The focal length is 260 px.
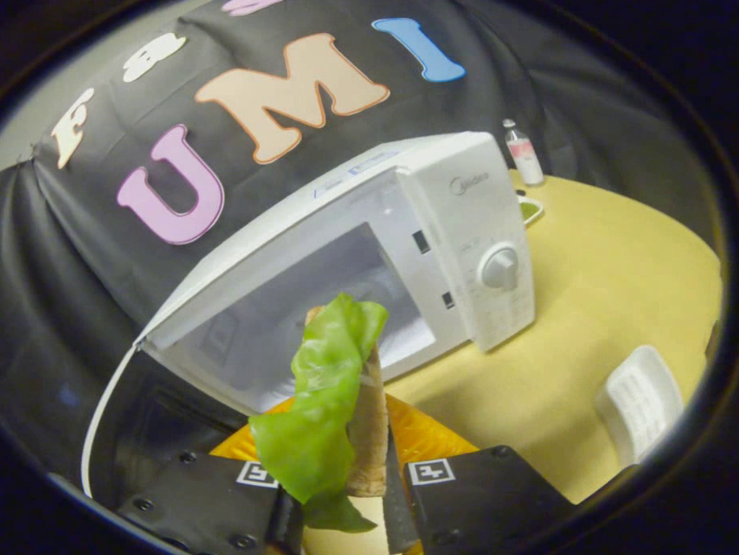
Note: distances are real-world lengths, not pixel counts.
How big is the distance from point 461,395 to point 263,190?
572 millimetres

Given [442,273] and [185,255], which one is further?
[185,255]

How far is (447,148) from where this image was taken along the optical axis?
161 millimetres

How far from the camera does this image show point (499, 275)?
0.215 meters

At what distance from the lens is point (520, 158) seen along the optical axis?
1.494 ft

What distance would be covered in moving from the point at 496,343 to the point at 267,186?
1.807 feet

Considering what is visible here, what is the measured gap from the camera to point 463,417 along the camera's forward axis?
0.234 meters

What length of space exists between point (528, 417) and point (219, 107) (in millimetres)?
793

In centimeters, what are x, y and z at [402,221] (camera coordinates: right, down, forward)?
(2.7, -5.1, 20.2)

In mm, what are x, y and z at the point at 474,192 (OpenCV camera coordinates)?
(81, -72, 174)

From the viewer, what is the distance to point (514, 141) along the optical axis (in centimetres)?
43.5

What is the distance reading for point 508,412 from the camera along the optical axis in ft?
0.695

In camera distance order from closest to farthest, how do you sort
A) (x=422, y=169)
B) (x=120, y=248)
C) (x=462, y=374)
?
(x=422, y=169), (x=462, y=374), (x=120, y=248)

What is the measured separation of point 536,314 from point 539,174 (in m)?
0.423

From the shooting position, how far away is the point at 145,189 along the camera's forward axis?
1.377 ft

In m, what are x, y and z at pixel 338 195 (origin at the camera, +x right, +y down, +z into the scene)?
(-0.022, -0.069, 0.181)

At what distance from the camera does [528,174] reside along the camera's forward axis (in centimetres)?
48.1

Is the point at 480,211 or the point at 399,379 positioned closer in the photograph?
the point at 480,211

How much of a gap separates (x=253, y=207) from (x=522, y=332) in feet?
1.927

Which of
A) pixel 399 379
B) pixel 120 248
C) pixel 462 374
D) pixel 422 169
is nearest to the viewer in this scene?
pixel 422 169

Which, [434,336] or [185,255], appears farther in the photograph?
[185,255]

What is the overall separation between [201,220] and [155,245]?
0.174 m

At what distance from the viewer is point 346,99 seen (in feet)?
1.418
